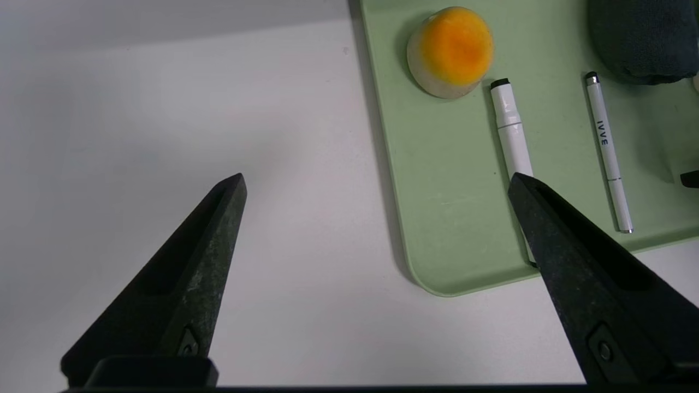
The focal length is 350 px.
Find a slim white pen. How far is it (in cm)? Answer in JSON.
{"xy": [603, 131], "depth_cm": 29.2}
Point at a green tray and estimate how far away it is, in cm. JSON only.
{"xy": [462, 240], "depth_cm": 28.4}
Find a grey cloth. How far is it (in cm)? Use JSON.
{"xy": [644, 31], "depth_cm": 26.0}
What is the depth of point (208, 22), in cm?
26.0
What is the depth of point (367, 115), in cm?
27.5
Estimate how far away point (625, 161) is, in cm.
30.2
